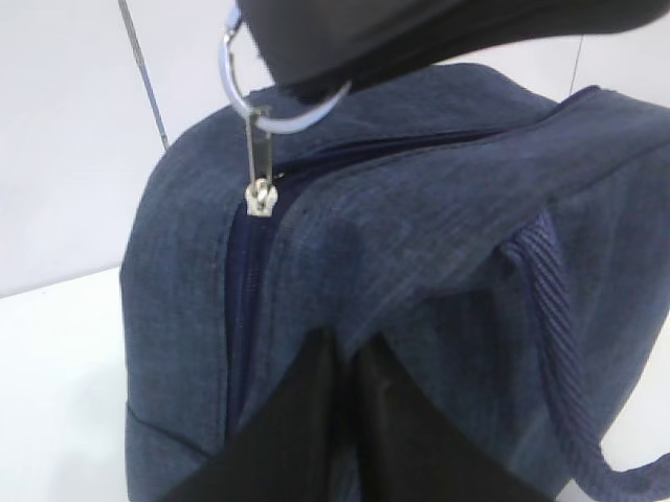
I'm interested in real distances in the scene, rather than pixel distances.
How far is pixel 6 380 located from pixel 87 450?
88 mm

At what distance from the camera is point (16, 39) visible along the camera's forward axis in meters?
0.338

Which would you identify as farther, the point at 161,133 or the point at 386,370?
the point at 161,133

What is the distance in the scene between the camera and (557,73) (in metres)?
0.543

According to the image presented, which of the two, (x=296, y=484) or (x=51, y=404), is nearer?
(x=296, y=484)

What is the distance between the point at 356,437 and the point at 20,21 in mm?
353

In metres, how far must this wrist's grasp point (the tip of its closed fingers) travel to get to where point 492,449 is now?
0.055

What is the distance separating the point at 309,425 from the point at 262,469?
0.013 metres

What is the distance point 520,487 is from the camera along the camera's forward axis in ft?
0.210

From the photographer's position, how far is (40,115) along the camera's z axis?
37.0cm

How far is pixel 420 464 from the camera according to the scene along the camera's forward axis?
6.9 centimetres

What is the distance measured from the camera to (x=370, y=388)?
0.302 feet

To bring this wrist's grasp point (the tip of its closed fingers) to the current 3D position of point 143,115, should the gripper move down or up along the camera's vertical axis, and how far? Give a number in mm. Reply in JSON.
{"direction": "up", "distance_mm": 120}

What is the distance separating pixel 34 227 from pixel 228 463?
41.5 centimetres

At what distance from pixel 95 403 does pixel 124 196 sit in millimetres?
174

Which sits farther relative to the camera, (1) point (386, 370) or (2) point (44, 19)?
(2) point (44, 19)

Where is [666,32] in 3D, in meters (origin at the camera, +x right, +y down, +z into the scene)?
(0.350, -0.213, 0.548)

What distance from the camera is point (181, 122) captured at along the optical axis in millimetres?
397

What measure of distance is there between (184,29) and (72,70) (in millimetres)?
82

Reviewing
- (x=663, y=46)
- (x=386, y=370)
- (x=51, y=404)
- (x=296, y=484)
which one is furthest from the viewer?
(x=663, y=46)

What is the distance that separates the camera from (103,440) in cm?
29.0

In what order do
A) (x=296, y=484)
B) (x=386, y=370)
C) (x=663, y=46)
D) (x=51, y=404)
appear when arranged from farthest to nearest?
1. (x=663, y=46)
2. (x=51, y=404)
3. (x=386, y=370)
4. (x=296, y=484)

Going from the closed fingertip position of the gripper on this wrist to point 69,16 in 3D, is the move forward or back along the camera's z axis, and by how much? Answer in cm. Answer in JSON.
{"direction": "forward", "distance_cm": 21.4}

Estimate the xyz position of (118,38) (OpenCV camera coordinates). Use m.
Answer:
(-0.146, -0.132, 0.351)

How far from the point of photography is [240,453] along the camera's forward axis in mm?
72

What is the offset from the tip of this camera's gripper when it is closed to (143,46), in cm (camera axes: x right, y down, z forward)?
(-13.4, -16.1, 23.9)

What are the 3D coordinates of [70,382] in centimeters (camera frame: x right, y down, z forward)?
(-16.5, 9.3, 32.4)
